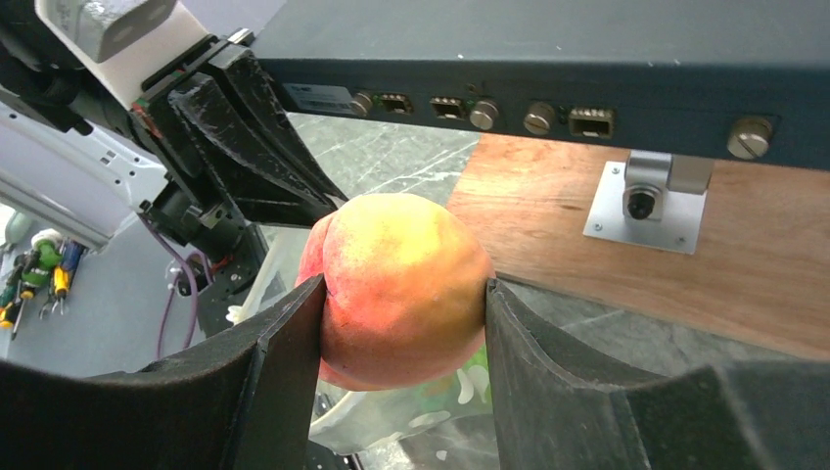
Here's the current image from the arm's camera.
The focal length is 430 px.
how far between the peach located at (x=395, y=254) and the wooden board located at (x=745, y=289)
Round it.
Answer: 36 cm
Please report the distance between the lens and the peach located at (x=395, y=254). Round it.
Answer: 13 cm
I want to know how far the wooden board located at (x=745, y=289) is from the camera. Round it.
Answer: 35 cm
